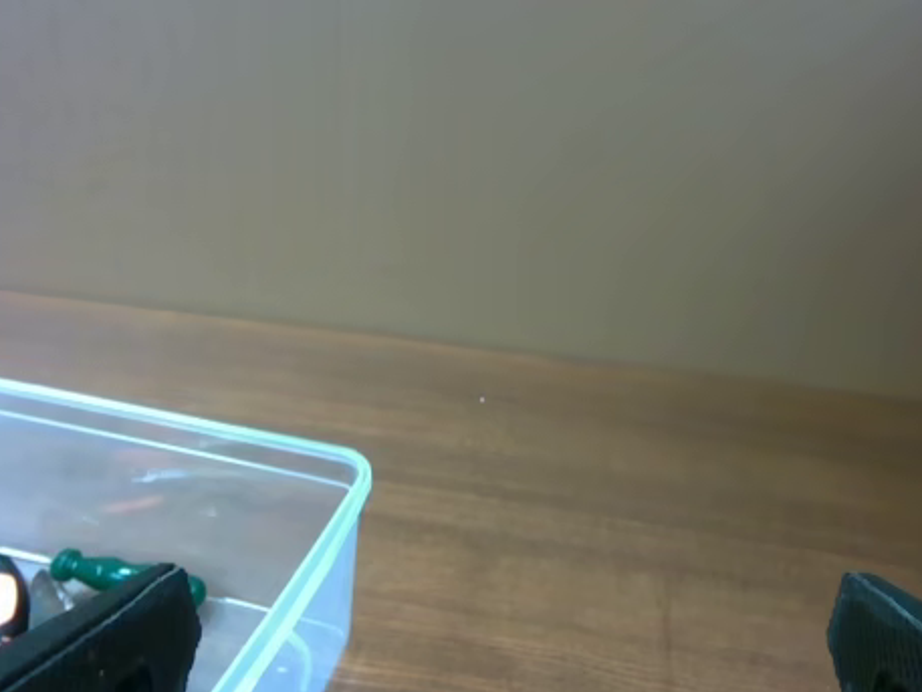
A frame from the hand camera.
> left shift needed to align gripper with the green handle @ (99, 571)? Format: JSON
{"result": true}
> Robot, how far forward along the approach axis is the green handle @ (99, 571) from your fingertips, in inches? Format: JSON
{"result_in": 6.7}
